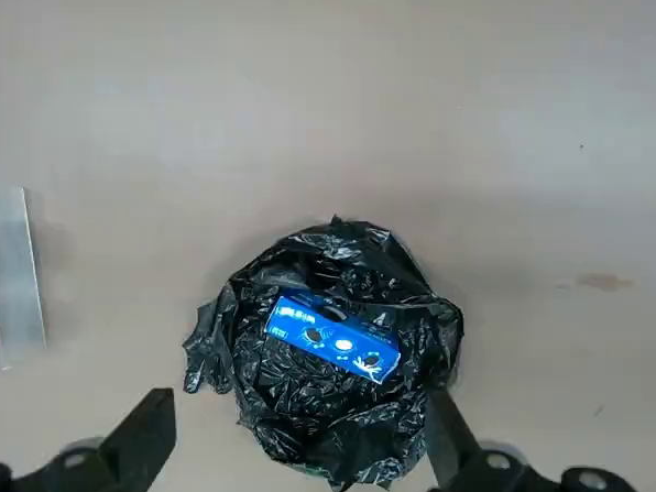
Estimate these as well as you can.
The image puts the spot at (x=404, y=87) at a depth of 55 centimetres.
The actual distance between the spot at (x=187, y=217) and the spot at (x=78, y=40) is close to 26 centimetres.
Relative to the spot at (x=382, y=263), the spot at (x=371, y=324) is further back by 8 centimetres.
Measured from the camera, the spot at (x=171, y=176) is 57 centimetres away.
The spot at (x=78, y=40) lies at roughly 54 centimetres from the camera.
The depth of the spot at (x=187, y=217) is 58 centimetres.
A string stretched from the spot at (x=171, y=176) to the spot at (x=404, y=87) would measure 33 centimetres.
